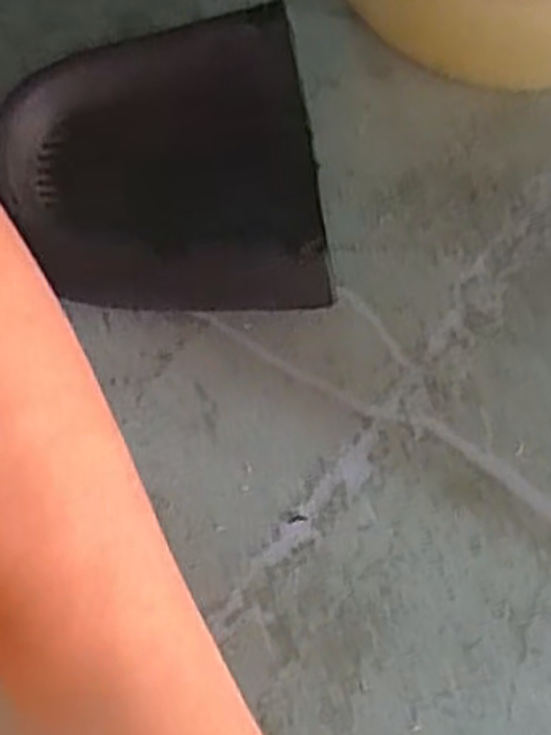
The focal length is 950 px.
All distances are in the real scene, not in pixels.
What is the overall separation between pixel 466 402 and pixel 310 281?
66mm

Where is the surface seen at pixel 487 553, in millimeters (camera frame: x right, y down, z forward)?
(67, 59, 295)

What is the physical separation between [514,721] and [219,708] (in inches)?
4.71

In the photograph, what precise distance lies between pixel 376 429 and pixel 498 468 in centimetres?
4.1

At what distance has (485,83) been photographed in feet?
1.101

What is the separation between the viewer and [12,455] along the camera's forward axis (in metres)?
0.199

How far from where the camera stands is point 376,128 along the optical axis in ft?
1.111

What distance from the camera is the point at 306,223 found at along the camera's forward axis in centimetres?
28.8

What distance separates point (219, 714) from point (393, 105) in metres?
0.225

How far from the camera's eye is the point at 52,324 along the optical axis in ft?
0.712

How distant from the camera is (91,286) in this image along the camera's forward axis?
30.4 centimetres

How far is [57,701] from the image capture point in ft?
0.628

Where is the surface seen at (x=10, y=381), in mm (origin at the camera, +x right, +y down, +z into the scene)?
(-55, 3, 203)

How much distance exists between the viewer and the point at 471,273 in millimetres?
319

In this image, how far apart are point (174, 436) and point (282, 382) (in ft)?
0.129

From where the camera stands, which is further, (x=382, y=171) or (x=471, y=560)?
(x=382, y=171)

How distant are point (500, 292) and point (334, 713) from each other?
0.147 m

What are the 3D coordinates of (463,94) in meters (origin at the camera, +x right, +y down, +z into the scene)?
(0.067, -0.097, 0.338)

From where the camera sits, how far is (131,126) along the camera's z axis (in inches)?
12.42
